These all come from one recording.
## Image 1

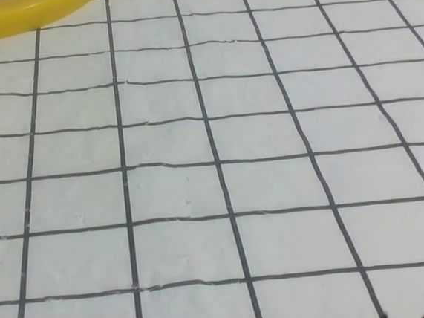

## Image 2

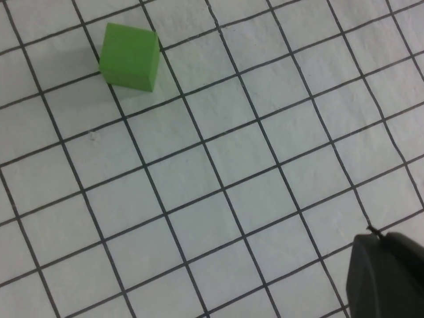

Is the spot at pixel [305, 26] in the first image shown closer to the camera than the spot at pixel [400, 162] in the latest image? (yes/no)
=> no
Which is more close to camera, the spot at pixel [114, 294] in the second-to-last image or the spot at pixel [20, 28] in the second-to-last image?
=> the spot at pixel [114, 294] in the second-to-last image
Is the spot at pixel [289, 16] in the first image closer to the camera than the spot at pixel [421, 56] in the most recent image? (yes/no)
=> no
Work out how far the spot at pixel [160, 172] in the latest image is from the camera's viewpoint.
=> 12 in
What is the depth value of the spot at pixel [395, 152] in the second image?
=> 13 in
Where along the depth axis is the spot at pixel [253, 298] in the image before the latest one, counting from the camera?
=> 11 in
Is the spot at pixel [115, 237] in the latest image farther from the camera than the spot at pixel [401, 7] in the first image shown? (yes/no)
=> no
